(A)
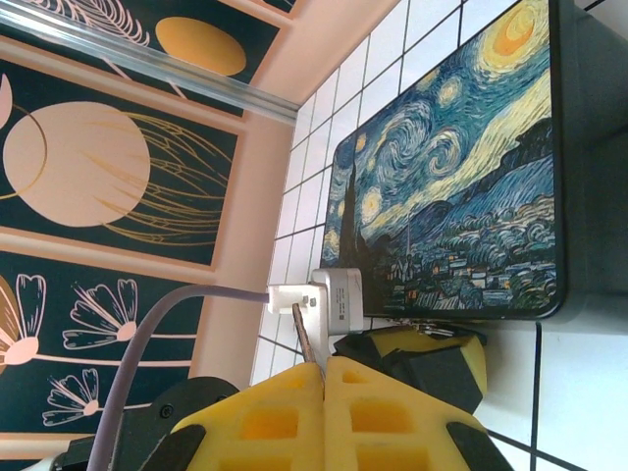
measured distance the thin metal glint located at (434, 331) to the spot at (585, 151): 5.9 inches
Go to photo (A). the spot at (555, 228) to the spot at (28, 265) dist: 32.6 inches
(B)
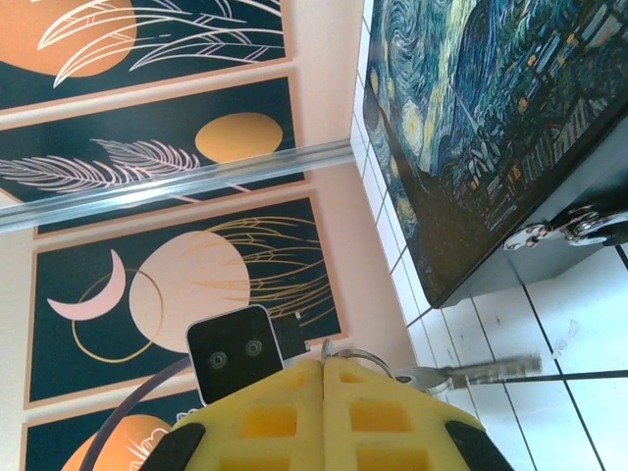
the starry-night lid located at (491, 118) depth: 5.6 inches
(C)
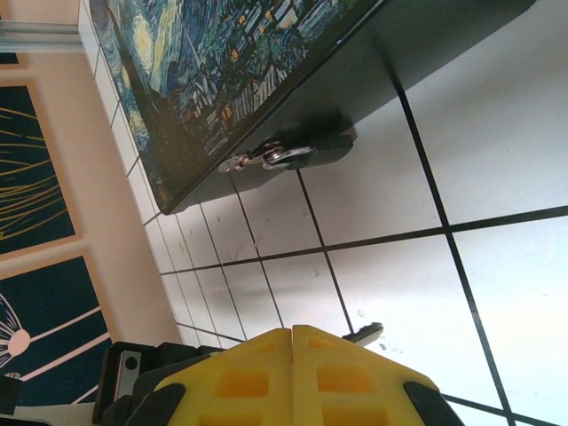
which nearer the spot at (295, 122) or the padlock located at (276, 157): The spot at (295, 122)
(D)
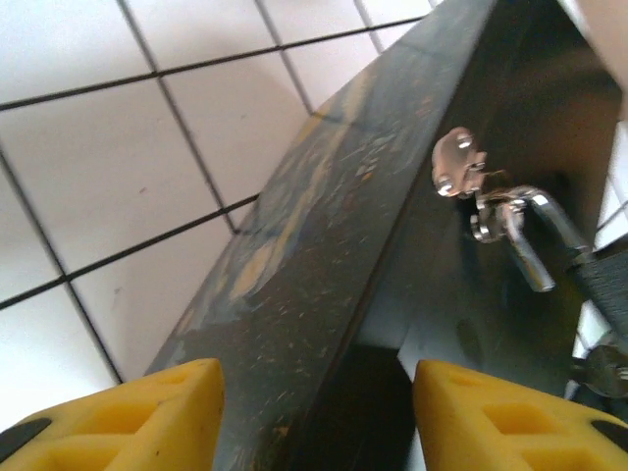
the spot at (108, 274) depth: 8.8 inches
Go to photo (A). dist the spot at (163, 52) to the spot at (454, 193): 31.0 inches
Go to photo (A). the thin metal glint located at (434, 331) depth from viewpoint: 10.8 inches
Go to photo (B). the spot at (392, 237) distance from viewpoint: 25.7 inches
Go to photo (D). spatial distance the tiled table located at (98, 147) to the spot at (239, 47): 5.0 inches
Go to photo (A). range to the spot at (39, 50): 29.3 inches
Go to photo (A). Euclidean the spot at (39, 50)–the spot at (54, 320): 20.4 inches
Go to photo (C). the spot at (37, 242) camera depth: 25.3 inches
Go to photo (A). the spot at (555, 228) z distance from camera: 6.6 inches
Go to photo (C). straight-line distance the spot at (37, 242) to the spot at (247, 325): 18.9 inches
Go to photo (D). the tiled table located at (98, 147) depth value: 9.1 inches
